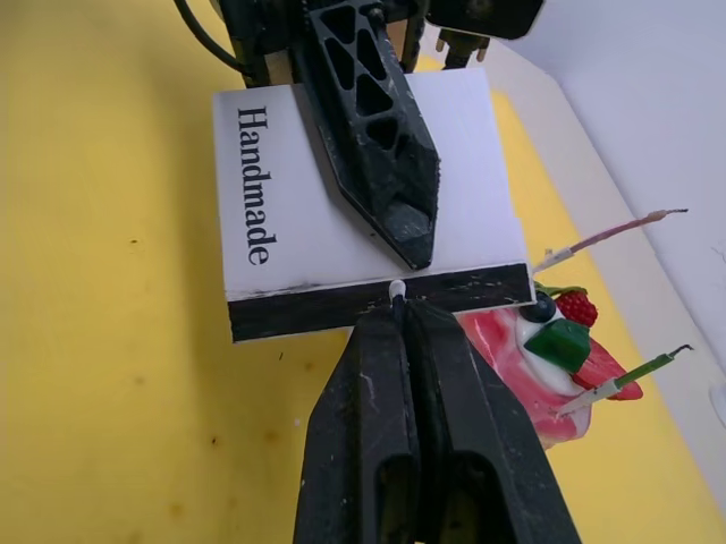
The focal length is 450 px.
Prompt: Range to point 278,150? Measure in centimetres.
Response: 12.6 centimetres.

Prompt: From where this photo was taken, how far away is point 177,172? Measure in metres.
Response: 0.214 metres.

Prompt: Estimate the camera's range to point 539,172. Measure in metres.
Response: 0.498 metres.

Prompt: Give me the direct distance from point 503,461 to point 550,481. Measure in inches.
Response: 0.3 inches.

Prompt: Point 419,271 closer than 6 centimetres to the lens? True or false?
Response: False.

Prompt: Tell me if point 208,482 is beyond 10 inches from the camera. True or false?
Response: False.

